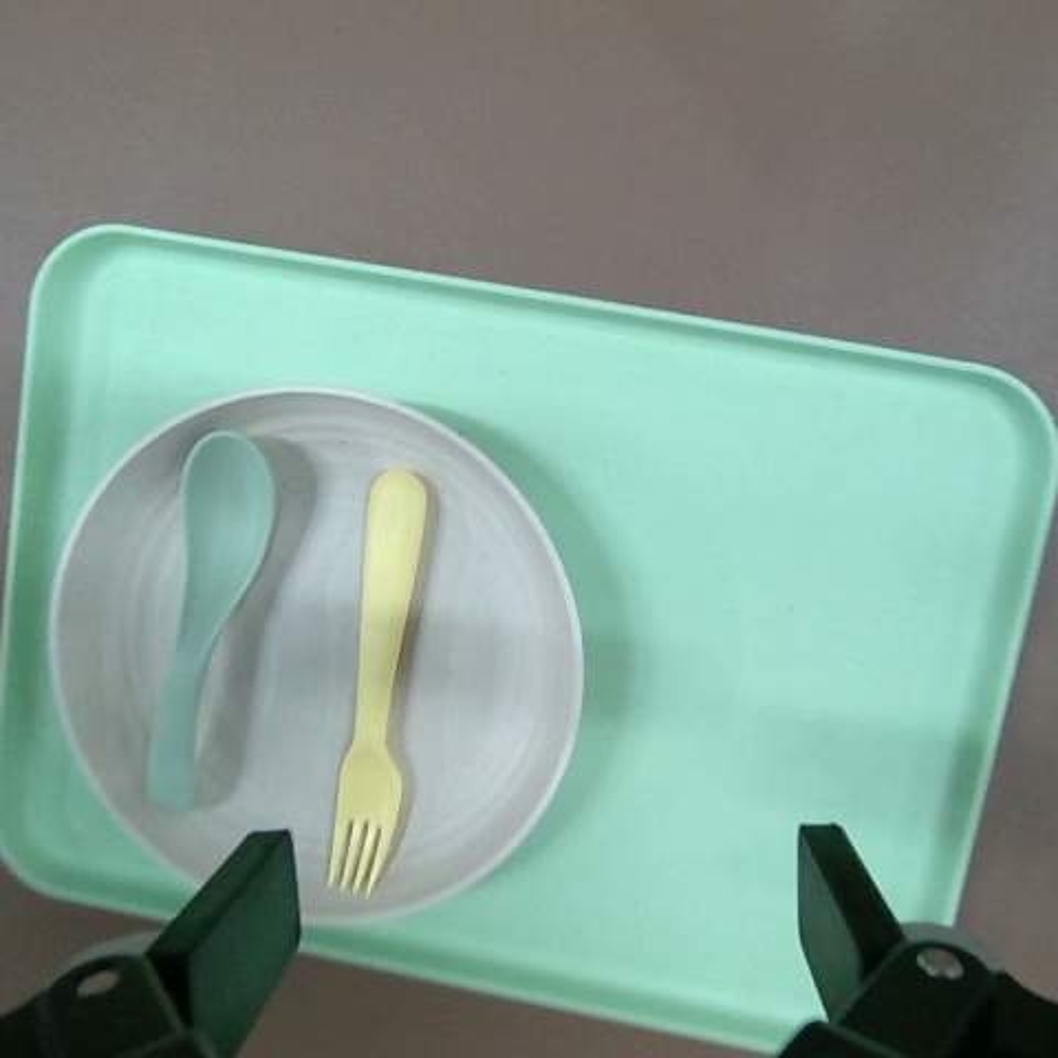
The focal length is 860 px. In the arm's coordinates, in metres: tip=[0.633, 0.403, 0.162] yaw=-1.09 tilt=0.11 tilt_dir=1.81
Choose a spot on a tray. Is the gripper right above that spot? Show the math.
Tray: at (821, 616)
Spot straight below the gripper: (618, 652)
Error right in the picture ~ 0.075 m
Error up in the picture ~ 0.015 m
Picture right, in the arm's axes = (cos(yaw), sin(yaw)) = (cos(-1.09), sin(-1.09)) = (0.462, -0.887)
Picture up, in the arm's axes = (-sin(yaw), cos(yaw)) = (0.887, 0.462)
Move = error right * picture right + error up * picture up = 0.075 * (0.462, -0.887) + 0.015 * (0.887, 0.462) = (0.048, -0.060) m
Target = tip + move = (0.633, 0.403) + (0.048, -0.060) = (0.681, 0.343) m
Distance to move = sqrt(0.048**2 + (-0.060)**2) = 0.077 m
Lined up (within 0.02 m)? 0.077 >= 0.02, so no
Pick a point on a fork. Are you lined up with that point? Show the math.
Fork: at (384, 664)
Spot straight below the gripper: (618, 652)
Error right in the picture ~ -0.087 m
Error up in the picture ~ -0.002 m
Picture right, in the arm's axes = (cos(yaw), sin(yaw)) = (cos(-1.09), sin(-1.09)) = (0.462, -0.887)
Picture up, in the arm's axes = (-sin(yaw), cos(yaw)) = (0.887, 0.462)
Move = error right * picture right + error up * picture up = -0.087 * (0.462, -0.887) + (-0.002) * (0.887, 0.462) = (-0.042, 0.076) m
Target = tip + move = (0.633, 0.403) + (-0.042, 0.076) = (0.591, 0.479) m
Distance to move = sqrt((-0.042)**2 + 0.076**2) = 0.087 m
Lined up (within 0.02 m)? 0.087 >= 0.02, so no
